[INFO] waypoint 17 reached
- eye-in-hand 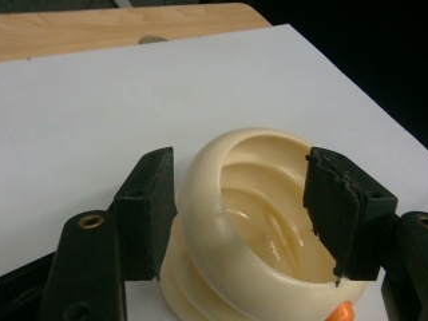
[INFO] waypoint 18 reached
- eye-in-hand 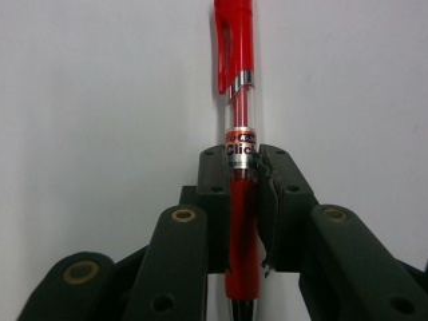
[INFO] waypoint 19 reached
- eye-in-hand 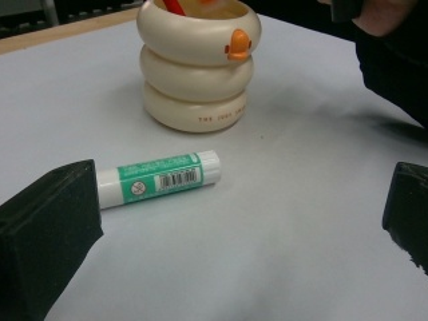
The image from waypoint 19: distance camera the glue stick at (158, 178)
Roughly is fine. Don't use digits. Nineteen centimetres
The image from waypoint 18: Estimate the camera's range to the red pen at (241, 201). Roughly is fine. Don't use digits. Nine centimetres
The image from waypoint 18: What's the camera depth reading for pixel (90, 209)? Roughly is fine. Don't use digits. Eleven centimetres
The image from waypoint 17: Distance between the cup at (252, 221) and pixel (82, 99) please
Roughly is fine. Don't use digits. Eighteen centimetres
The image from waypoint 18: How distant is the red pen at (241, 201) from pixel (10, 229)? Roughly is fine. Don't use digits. Nine centimetres
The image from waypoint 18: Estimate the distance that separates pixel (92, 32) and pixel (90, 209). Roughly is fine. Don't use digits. Eight centimetres
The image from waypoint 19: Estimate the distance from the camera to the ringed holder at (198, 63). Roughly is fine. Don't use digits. Twenty-two centimetres
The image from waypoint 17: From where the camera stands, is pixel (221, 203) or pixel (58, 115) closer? Pixel (221, 203)
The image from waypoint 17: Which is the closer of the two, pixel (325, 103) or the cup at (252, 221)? The cup at (252, 221)
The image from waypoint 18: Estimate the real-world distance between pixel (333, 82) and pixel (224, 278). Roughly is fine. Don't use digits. Nine centimetres
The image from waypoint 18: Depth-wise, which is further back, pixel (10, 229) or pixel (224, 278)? Pixel (10, 229)
